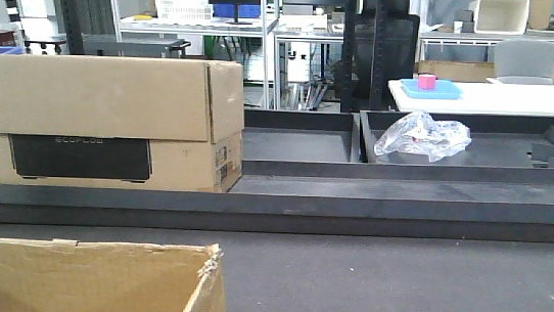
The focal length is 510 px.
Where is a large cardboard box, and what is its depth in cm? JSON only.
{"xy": [146, 124], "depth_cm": 87.6}
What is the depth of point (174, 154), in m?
0.91
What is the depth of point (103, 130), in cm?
87.5
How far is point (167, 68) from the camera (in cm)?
83.8
